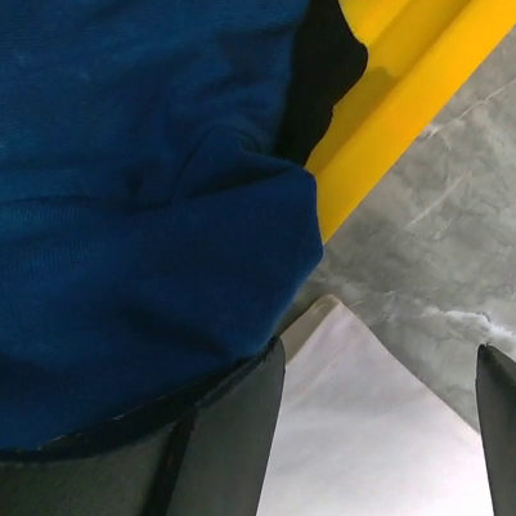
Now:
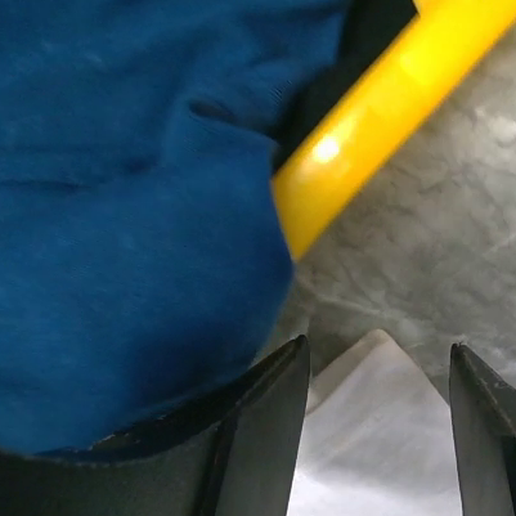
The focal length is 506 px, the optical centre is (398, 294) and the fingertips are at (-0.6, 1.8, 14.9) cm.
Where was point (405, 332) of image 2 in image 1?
[347, 294]
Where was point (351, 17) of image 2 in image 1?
[299, 33]
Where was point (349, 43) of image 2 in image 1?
[300, 56]
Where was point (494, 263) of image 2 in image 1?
[414, 233]
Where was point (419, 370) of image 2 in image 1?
[361, 323]
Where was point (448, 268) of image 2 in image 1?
[379, 239]
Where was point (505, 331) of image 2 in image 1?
[422, 285]
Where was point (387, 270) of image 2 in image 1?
[331, 245]
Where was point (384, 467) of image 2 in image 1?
[338, 402]
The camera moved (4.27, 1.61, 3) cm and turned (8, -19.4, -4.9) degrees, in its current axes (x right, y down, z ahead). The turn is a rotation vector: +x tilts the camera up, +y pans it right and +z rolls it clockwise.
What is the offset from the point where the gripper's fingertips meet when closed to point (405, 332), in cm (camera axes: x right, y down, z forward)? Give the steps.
Match in image 1: (347, 294)
Lens distortion: small
With the camera's turn undone = (347, 294) rotated by (-8, 19.4, 4.9) degrees = (518, 370)
Parallax in x = 518 - 405 = 113 px
Pixels from centre = 518 - 398 = 120 px
Depth = (focal length · move right - pixels from centre · move ahead) / parallax = (506 · 4.27 - 120 · 3) / 113 = (2160.62 - 360) / 113 = 1800.62 / 113 = 15.9 cm
Right of the camera = (x - centre x) · depth / focal length = (405 - 398) · 15.9 / 506 = 0.2 cm
Down from the camera = (y - centre y) · depth / focal length = (332 - 294) · 15.9 / 506 = 1.2 cm
From the fingertips = (right, down, depth) - fingertips = (0.2, 1.2, 15.9) - (-0.6, 1.8, 14.9) = (0.8, -0.6, 1.0) cm
If I closed now, would that point be between the fingertips? maybe
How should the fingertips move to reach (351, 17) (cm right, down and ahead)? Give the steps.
Match in image 1: (299, 33)
Lens distortion: small
With the camera's turn undone = (299, 33) rotated by (-8, 19.4, 4.9) degrees = (491, 118)
Parallax in x = 491 - 351 = 140 px
Pixels from centre = 491 - 398 = 93 px
Depth = (focal length · move right - pixels from centre · move ahead) / parallax = (506 · 4.27 - 93 · 3) / 140 = (2160.62 - 279) / 140 = 1881.62 / 140 = 13.4 cm
Right of the camera = (x - centre x) · depth / focal length = (351 - 398) · 13.4 / 506 = -1.2 cm
Down from the camera = (y - centre y) · depth / focal length = (17 - 294) · 13.4 / 506 = -7.3 cm
From the fingertips = (right, down, depth) - fingertips = (-1.2, -7.3, 13.4) - (-0.6, 1.8, 14.9) = (-0.6, -9.1, -1.5) cm
If I closed now, would that point be between the fingertips? no
